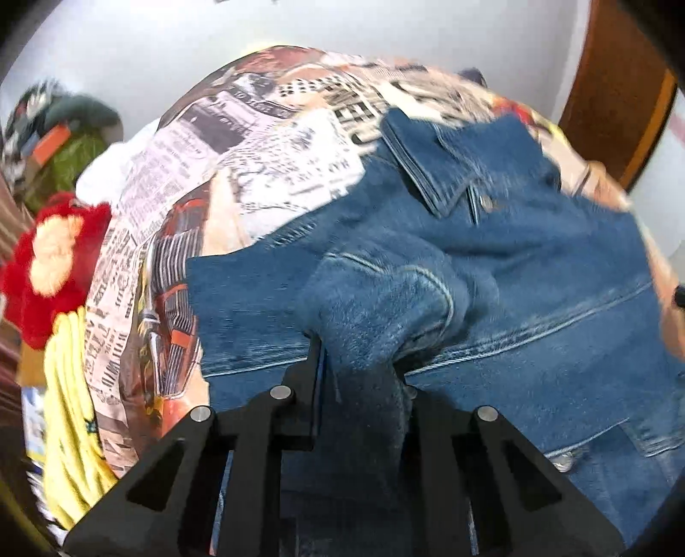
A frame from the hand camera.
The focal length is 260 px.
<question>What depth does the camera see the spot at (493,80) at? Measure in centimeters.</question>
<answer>113.5 centimeters</answer>
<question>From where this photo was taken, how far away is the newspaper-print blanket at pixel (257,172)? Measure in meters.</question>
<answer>0.256 meters</answer>
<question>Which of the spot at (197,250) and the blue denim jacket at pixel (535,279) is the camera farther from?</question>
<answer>the spot at (197,250)</answer>
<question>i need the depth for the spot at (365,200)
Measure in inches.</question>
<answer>8.0 inches</answer>
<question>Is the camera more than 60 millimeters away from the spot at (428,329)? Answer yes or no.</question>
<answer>yes</answer>
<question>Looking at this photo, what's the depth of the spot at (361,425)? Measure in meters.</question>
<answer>0.103 meters</answer>
